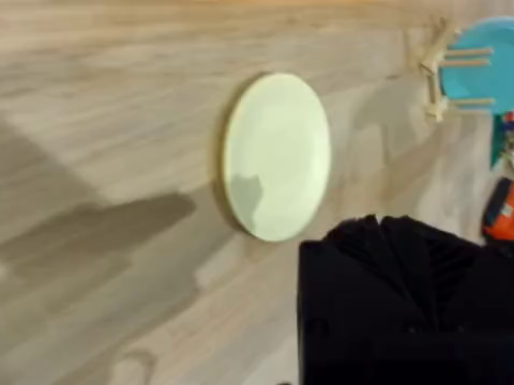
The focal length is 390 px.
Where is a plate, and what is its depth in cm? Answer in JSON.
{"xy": [276, 145], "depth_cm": 26.8}
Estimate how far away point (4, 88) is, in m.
0.14
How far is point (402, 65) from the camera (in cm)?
43.1
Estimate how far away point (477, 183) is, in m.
0.82
